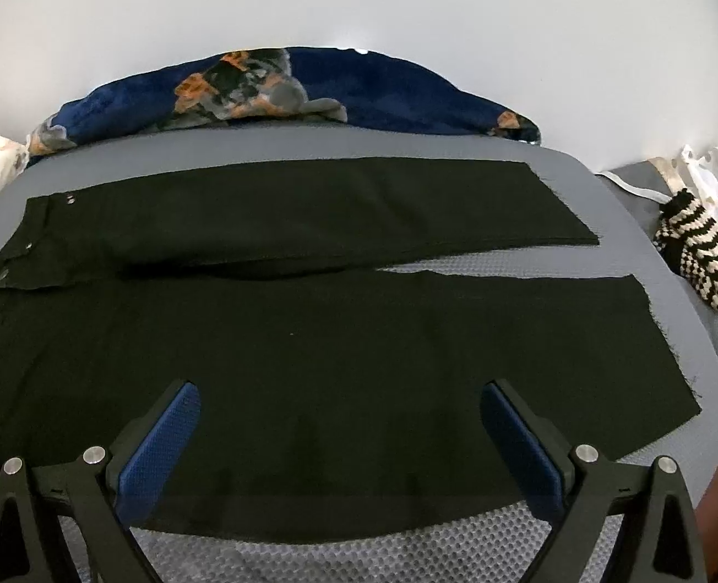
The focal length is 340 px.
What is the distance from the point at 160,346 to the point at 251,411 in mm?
87

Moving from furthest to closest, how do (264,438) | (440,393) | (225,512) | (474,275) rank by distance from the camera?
1. (474,275)
2. (440,393)
3. (264,438)
4. (225,512)

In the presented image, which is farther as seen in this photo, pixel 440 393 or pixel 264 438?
pixel 440 393

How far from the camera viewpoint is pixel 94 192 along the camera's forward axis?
0.337 m

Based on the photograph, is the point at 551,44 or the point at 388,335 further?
the point at 551,44

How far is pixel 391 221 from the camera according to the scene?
0.331 metres

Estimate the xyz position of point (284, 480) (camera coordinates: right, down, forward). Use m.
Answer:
(-0.041, 0.109, 0.170)

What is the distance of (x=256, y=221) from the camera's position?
12.27 inches

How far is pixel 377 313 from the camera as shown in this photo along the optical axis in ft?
0.839

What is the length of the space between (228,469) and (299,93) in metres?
0.490

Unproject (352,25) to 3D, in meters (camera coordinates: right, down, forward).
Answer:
(-0.004, -0.453, 0.449)

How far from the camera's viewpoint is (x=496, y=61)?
493 mm

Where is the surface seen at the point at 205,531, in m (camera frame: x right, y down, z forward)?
(-0.084, 0.136, 0.142)

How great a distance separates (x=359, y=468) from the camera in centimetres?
17.9

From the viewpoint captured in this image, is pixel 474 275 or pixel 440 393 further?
pixel 474 275

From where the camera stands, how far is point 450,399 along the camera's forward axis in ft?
0.698

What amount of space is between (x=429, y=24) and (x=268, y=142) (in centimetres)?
35.8

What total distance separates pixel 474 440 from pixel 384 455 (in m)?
0.059

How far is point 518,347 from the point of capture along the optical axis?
0.244 meters

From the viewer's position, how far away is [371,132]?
49.0cm

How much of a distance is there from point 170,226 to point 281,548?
0.934ft

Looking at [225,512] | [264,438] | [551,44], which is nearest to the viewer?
[225,512]

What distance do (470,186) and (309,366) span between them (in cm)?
30.6
